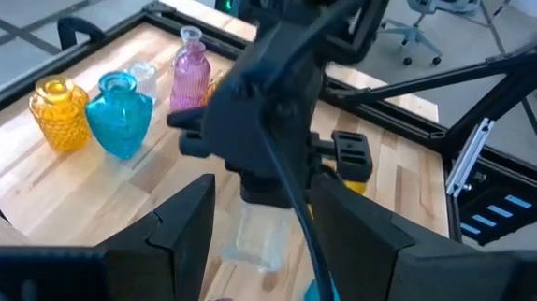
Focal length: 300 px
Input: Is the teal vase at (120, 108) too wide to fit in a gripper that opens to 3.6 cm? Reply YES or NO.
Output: YES.
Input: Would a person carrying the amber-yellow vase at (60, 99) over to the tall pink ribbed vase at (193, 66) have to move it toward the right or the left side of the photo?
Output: right
